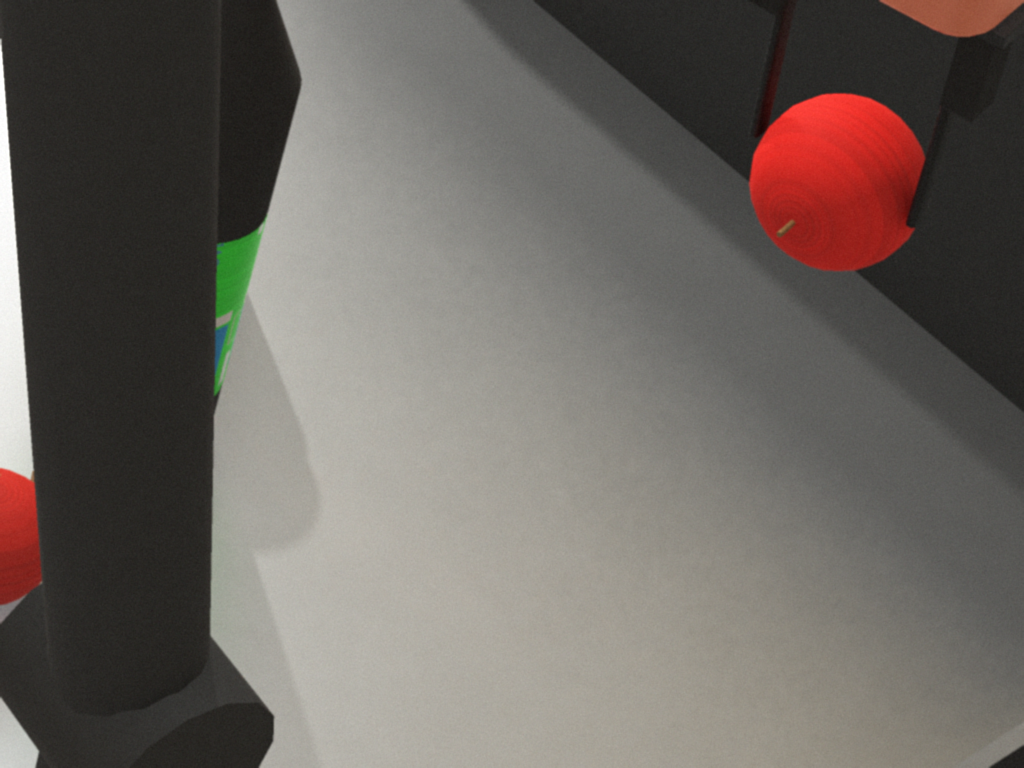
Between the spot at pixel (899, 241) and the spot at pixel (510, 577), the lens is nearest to the spot at pixel (899, 241).
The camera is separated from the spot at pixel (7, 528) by 102 cm.
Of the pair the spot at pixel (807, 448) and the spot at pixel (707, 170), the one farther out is the spot at pixel (707, 170).
